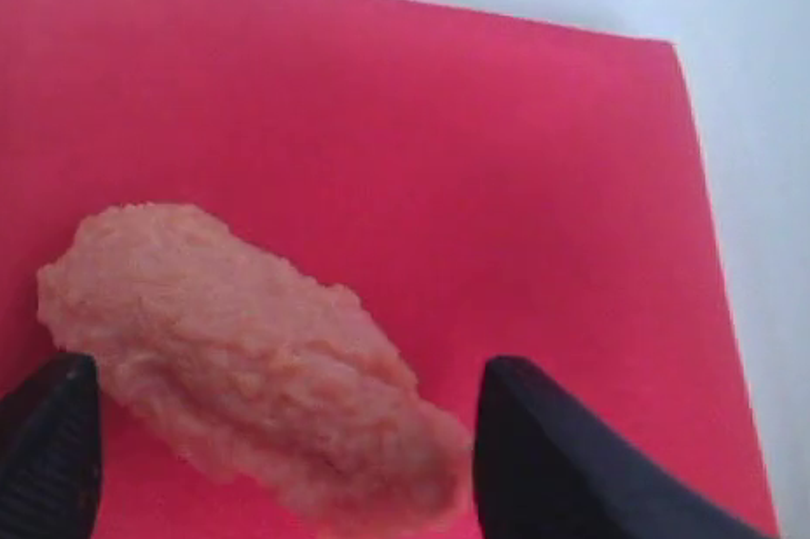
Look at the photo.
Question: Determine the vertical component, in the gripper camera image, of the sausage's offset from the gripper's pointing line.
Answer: 0.6 centimetres up

